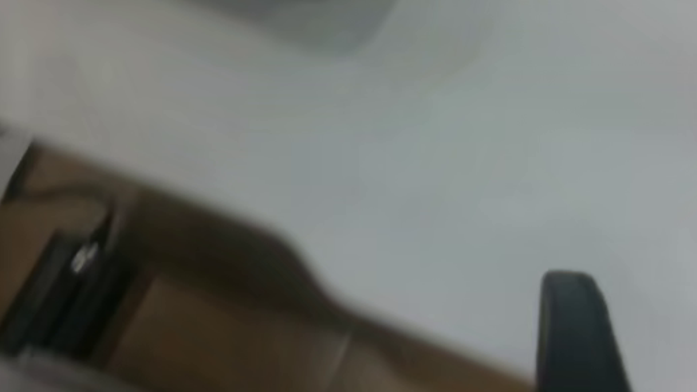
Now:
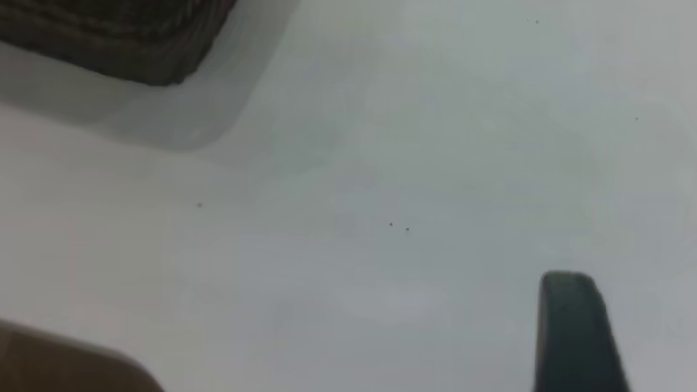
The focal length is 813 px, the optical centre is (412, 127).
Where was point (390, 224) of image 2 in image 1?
[519, 144]
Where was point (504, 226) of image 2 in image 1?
[631, 156]
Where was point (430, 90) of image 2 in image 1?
[573, 10]
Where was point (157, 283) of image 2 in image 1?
[306, 178]
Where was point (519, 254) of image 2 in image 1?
[642, 186]
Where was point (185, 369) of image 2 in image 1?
[327, 257]
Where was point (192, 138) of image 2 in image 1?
[341, 43]
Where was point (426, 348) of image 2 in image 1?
[542, 264]
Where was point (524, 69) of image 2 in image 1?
out of view
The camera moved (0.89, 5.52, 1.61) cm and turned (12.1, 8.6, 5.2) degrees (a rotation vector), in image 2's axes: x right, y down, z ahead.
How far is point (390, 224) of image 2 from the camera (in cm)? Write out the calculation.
In image 1: (519, 144)
Lens distortion: small
With the camera's turn undone = (519, 144) rotated by (-12.1, -8.6, -5.2) degrees = (406, 314)
Disparity in y = 314 - 224 = 90 px
Pixels from centre = 314 - 127 = 187 px
Depth = (focal length * move down - pixels from centre * move ahead) / disparity = (813 * 5.52 - 187 * 1.61) / 90 = (4487.76 - 301.07) / 90 = 4186.69 / 90 = 46.5 cm
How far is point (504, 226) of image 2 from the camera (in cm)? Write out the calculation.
In image 1: (631, 156)
Lens distortion: small
With the camera's turn undone = (631, 156) rotated by (-12.1, -8.6, -5.2) degrees = (518, 314)
Disparity in y = 314 - 226 = 88 px
Pixels from centre = 314 - 127 = 187 px
Depth = (focal length * move down - pixels from centre * move ahead) / disparity = (813 * 5.52 - 187 * 1.61) / 88 = (4487.76 - 301.07) / 88 = 4186.69 / 88 = 47.6 cm
